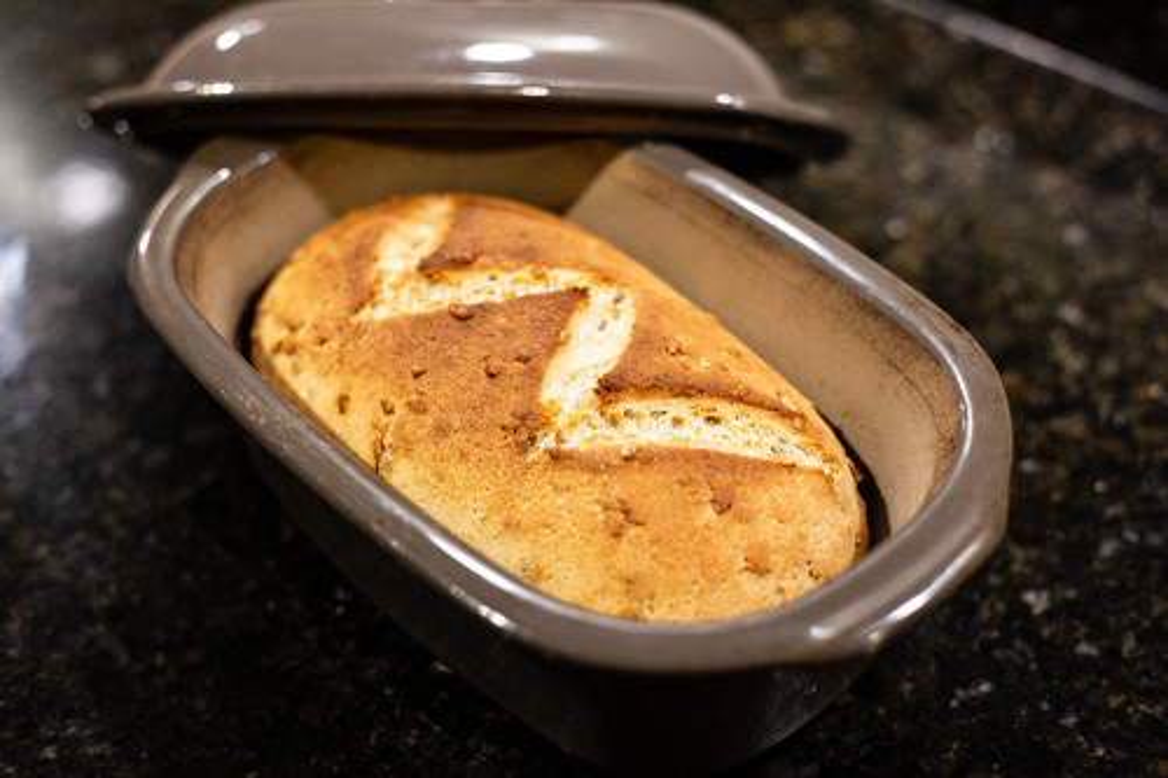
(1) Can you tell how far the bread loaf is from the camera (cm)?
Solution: 50.5 cm
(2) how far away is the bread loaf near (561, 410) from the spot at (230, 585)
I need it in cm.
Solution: 15.0 cm
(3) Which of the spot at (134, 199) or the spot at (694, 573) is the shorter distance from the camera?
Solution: the spot at (694, 573)
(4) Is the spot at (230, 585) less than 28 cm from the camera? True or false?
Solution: false
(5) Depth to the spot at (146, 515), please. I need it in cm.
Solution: 58.9 cm
